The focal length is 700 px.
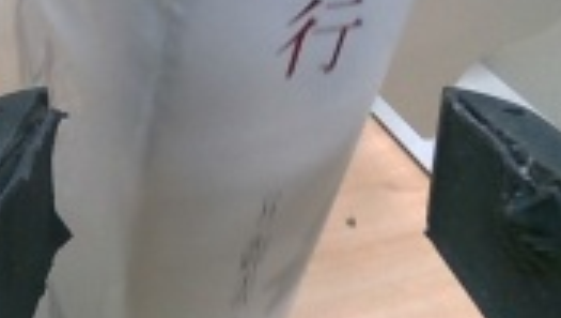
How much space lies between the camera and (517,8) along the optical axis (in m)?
0.237

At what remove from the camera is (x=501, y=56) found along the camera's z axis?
0.365 metres

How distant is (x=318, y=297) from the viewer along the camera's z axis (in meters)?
0.247

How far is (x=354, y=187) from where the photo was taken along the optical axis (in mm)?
291

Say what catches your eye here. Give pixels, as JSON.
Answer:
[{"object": "book", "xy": [213, 114]}]

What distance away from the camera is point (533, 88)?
0.354 meters

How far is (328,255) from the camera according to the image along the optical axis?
261 mm

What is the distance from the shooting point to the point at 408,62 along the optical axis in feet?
0.930
